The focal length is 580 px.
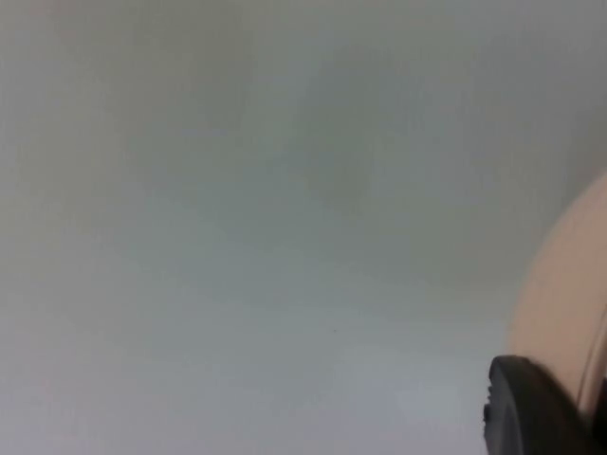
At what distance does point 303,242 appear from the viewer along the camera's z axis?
27.0 cm

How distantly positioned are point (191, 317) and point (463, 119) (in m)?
0.155

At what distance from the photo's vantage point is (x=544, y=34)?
0.878ft

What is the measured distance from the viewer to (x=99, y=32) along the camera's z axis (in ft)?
0.852

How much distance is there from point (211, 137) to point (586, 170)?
0.173 m

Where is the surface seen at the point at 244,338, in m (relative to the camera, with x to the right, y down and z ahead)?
(-0.029, 0.047, 0.271)

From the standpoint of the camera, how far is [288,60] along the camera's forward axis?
264 mm

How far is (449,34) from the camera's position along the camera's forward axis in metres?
0.266

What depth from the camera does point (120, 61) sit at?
0.261m

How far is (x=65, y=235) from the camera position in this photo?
10.45 inches

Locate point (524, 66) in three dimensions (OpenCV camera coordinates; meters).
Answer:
(0.099, -0.078, 0.268)

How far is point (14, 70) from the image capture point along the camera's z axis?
0.259 m

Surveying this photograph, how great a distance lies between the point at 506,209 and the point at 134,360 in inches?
7.33

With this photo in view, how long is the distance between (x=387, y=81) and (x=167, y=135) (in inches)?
4.05

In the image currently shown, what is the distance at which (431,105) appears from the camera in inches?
10.54

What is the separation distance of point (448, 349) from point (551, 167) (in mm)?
97

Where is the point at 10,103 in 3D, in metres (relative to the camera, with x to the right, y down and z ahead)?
(-0.131, -0.060, 0.260)

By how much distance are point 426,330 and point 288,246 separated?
7.6cm
